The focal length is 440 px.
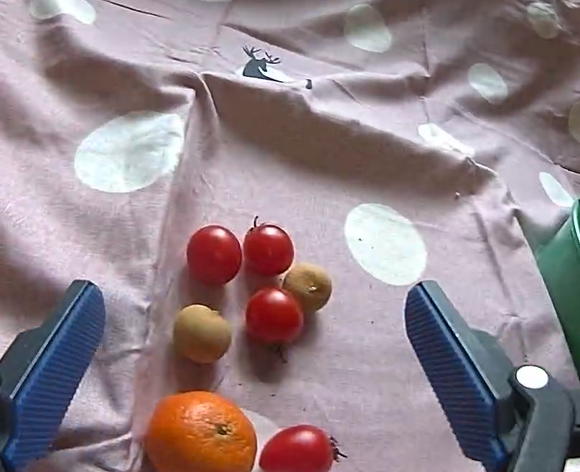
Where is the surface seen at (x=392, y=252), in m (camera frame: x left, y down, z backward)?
(-0.070, 0.012, -0.298)

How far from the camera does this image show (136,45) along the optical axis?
317 millimetres

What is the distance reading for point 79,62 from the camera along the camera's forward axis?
25.3 cm

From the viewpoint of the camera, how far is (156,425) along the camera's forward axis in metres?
0.145

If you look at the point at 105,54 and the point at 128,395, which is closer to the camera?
the point at 128,395

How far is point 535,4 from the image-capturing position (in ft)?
1.813

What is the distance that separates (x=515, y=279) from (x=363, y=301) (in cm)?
12.8

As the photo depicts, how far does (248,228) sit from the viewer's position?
25.9 centimetres

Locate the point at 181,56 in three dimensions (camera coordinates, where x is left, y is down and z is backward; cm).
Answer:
(8.9, -14.6, -33.1)

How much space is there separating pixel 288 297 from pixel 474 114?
1.341 ft

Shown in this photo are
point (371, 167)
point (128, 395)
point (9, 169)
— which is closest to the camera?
point (128, 395)

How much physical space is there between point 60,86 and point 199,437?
0.233m

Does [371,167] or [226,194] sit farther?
[371,167]

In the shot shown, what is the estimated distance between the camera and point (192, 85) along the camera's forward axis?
267 mm

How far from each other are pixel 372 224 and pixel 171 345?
0.559ft

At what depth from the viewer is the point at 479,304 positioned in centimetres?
28.7

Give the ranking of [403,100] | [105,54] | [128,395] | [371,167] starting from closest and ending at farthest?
1. [128,395]
2. [105,54]
3. [371,167]
4. [403,100]

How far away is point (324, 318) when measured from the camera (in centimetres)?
24.2

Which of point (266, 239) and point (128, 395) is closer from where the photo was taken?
point (128, 395)

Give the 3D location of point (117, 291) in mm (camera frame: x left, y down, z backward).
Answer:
(68, 24, -167)

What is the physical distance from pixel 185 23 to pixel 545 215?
404 millimetres

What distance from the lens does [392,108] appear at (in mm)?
416
